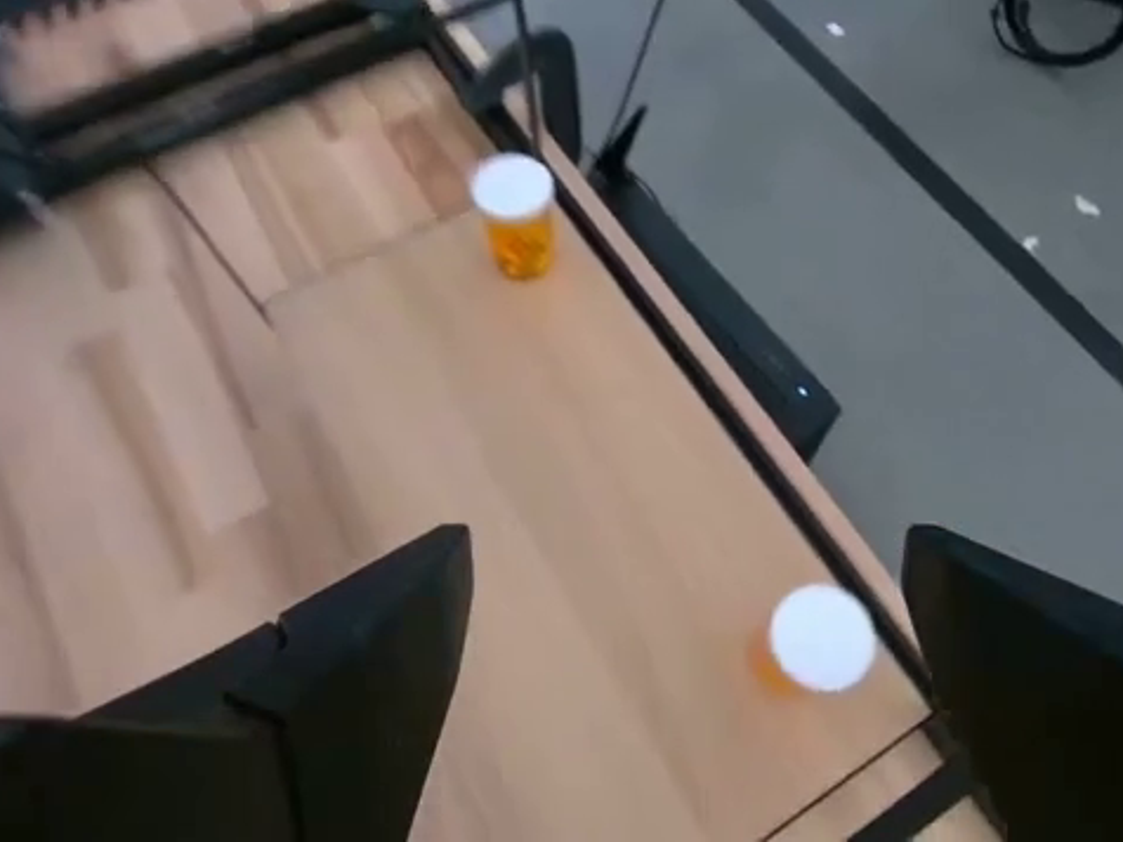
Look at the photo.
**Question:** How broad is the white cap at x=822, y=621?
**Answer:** 0.043 m.

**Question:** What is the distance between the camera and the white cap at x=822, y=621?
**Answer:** 0.329 m.

